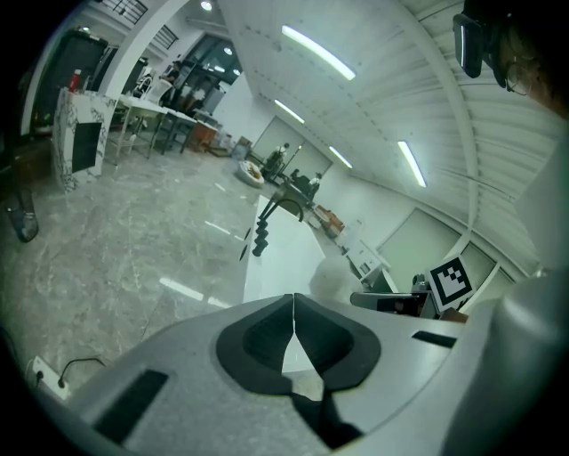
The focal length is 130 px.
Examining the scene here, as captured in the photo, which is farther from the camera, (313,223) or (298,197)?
(313,223)

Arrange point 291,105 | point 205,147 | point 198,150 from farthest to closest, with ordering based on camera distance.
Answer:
point 291,105 → point 205,147 → point 198,150

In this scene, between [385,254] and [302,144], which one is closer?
[385,254]

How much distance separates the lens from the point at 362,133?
2723mm

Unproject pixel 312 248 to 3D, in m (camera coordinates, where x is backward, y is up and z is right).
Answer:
(-1.389, -0.209, 0.248)

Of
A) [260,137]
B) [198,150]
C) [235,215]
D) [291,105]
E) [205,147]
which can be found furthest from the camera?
[260,137]

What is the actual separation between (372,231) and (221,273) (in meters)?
4.261

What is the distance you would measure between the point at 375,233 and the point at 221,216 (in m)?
4.111

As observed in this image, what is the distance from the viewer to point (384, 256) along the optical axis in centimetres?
324.3

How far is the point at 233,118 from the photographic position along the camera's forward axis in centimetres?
439.3

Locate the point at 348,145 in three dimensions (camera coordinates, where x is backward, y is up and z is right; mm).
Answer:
(-3884, 2790, 1980)

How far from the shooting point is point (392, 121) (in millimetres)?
1671

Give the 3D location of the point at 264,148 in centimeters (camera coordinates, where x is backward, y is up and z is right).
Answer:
(-512.2, 338.7, -101.7)

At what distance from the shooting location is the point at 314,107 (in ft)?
9.851

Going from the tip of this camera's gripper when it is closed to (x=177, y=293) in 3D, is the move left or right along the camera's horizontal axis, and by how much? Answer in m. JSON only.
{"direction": "left", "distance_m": 0.737}

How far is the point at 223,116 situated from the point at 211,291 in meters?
6.465

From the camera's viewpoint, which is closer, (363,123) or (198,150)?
(363,123)

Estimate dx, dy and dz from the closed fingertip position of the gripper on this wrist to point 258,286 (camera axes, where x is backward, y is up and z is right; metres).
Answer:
(-0.405, -0.179, -0.131)

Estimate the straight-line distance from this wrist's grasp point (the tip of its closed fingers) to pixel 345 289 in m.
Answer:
0.163

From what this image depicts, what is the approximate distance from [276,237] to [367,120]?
3061 mm

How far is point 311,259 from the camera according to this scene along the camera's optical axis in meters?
1.317

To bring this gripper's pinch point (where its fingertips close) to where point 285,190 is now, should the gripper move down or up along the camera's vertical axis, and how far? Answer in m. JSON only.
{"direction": "up", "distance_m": 0.782}

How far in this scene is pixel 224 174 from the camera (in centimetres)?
292.3

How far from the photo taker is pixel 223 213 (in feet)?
5.701

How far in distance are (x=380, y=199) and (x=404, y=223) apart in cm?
131.5

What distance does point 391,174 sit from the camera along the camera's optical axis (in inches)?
129.57

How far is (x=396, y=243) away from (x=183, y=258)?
4391mm
